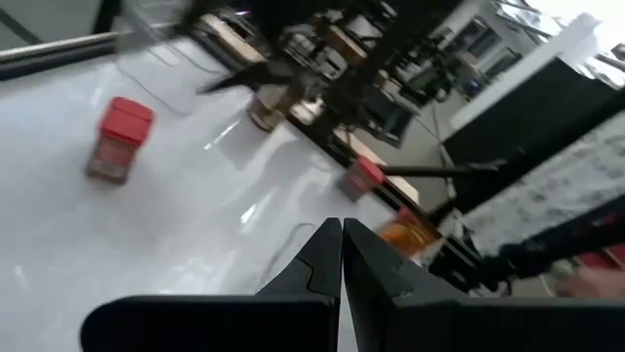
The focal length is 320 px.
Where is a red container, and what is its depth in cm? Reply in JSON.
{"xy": [129, 117], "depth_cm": 35.4}
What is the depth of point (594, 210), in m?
2.148
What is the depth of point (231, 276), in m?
0.410
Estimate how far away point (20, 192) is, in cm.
31.9
